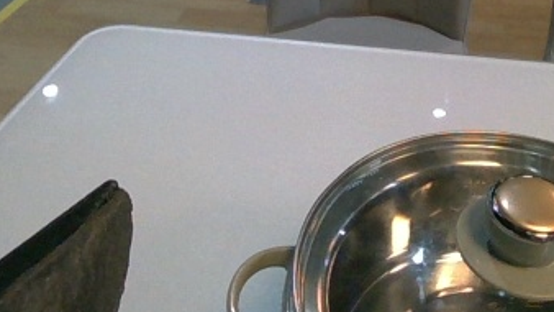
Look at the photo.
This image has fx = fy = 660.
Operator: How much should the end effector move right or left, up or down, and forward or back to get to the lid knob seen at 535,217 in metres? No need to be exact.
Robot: Right: 0.09 meters / down: 0.15 meters / forward: 0.16 meters
